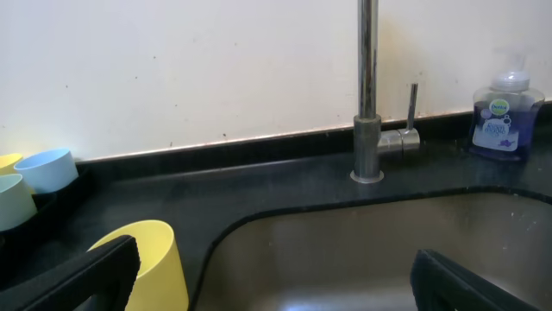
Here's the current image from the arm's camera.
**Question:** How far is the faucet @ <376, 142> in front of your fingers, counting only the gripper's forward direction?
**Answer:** 29.1 cm

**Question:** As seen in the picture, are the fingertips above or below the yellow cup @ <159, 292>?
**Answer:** above

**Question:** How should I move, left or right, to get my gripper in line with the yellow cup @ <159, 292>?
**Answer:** left

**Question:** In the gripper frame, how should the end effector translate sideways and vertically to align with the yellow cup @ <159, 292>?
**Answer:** 9.3 cm left, then 12.4 cm down

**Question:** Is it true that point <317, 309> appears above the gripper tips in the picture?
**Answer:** no

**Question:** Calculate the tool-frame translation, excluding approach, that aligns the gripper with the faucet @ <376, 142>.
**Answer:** 13.7 cm right, then 9.2 cm down

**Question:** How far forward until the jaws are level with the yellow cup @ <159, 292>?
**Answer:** 7.5 cm

